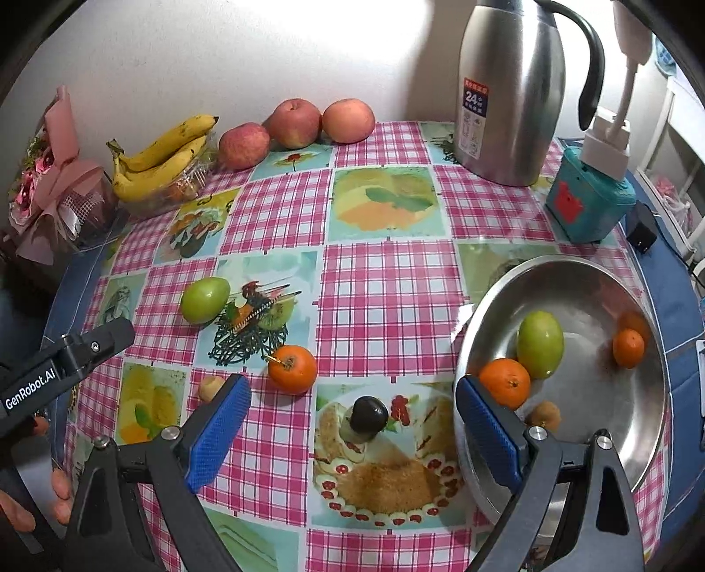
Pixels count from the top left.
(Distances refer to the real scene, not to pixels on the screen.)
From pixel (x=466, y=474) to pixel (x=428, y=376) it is 8 cm.
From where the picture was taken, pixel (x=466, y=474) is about 13 cm away.
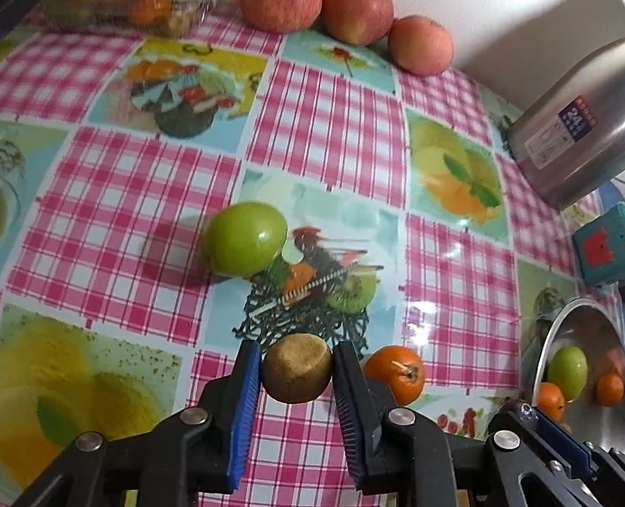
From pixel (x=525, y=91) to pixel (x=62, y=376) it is 58 cm.
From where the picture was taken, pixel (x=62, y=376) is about 14 cm away.
